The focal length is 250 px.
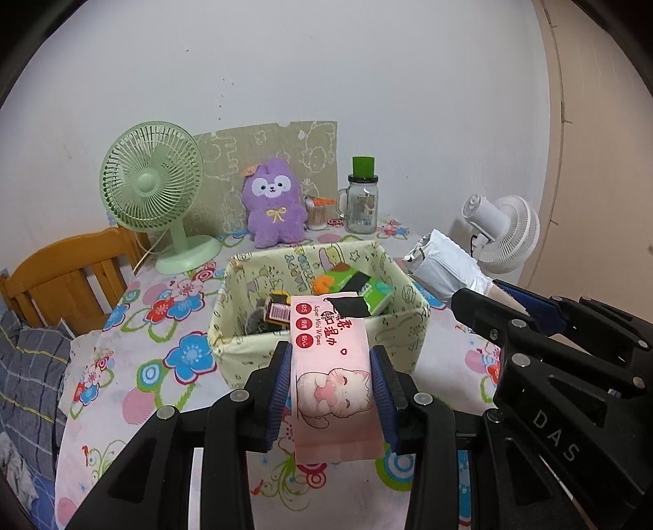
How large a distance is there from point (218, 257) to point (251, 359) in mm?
399

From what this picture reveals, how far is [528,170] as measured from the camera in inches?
30.84

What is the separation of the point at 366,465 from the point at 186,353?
260 mm

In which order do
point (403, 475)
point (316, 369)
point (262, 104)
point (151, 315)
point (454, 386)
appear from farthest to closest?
point (262, 104)
point (151, 315)
point (454, 386)
point (403, 475)
point (316, 369)

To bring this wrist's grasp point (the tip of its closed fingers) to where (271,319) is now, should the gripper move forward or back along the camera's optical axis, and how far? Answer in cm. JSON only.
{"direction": "forward", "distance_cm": 9.5}

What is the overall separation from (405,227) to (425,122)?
1.173ft

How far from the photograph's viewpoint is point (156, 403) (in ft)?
0.72

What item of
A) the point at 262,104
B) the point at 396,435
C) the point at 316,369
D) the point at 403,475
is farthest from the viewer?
the point at 262,104

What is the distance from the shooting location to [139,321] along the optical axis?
34.0cm

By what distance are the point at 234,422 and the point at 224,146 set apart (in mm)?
644

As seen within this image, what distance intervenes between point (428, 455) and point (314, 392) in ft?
0.21

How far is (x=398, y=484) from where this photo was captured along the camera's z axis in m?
0.16

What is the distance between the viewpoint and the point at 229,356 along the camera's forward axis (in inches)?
7.11

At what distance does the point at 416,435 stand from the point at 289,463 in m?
0.18

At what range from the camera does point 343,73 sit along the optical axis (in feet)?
1.59

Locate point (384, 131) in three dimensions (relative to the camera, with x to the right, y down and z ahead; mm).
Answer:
(156, -434, 604)

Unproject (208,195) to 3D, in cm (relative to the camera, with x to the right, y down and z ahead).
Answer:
(-31.6, -23.4, 57.4)

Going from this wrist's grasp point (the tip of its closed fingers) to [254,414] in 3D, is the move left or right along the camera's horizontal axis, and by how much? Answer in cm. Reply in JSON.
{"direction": "left", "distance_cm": 2.4}

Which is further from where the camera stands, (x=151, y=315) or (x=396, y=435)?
(x=151, y=315)

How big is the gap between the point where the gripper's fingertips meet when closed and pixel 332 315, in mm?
19

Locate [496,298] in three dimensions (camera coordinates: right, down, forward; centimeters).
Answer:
(9.5, 0.8, 12.0)

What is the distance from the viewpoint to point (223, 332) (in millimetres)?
206

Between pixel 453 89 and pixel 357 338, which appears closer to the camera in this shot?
pixel 357 338

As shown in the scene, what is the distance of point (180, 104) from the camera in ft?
1.36

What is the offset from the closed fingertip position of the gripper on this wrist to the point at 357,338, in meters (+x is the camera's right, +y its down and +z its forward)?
(0.014, -0.008, -0.007)

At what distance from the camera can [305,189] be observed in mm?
644

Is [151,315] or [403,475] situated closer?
[403,475]
